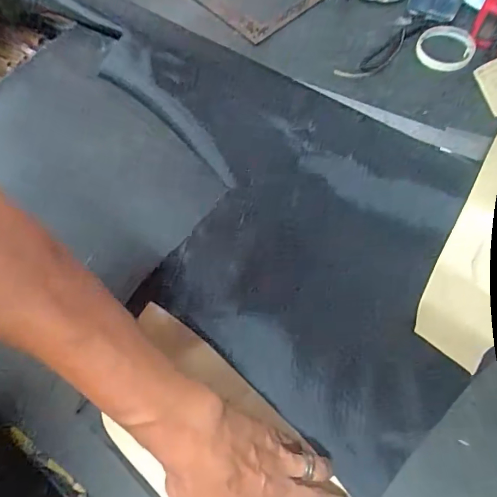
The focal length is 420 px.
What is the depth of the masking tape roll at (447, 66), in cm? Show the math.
Endpoints: (415, 48), (476, 48)
Real span ≈ 9.4 cm
Span in pixels = 476 - 415 = 61 px
Depth = focal length × real span / span in pixels = 420 × 9.4 / 61 = 64.7 cm
